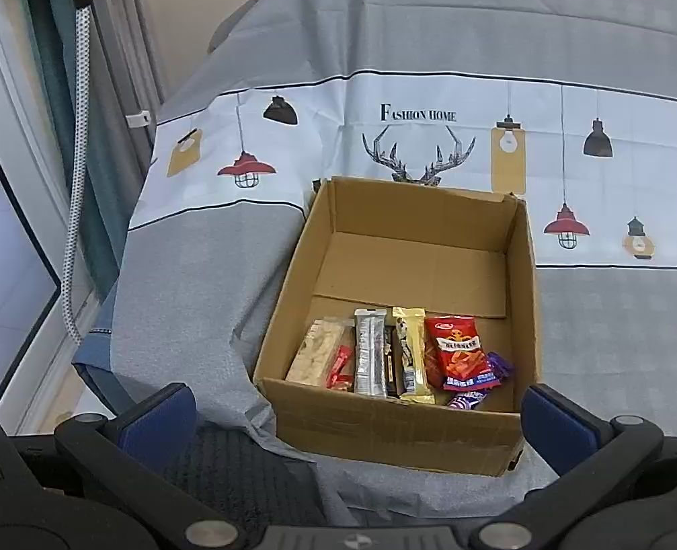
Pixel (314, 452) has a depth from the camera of 548 mm.
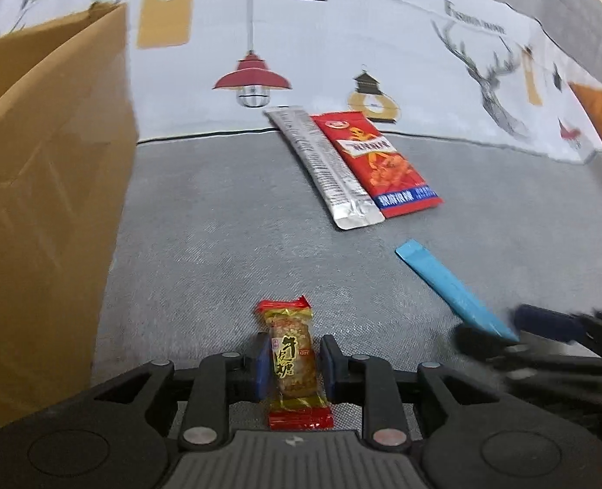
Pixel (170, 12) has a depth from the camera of 273 mm.
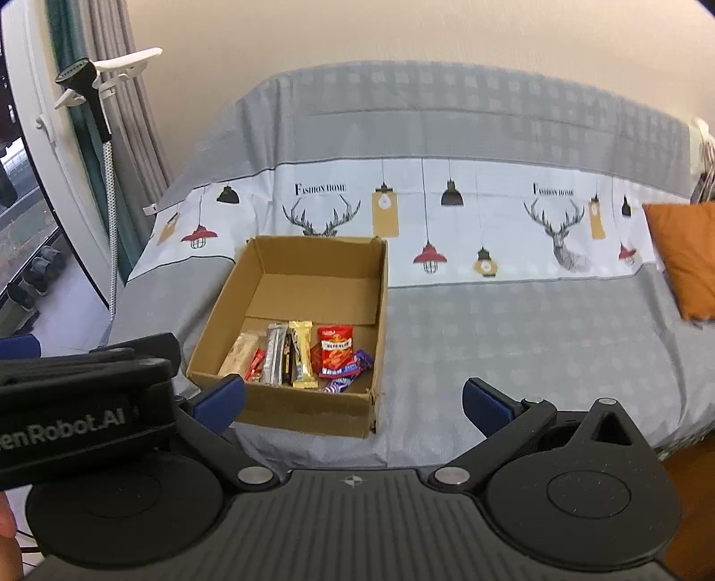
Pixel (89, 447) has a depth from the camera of 55 mm.
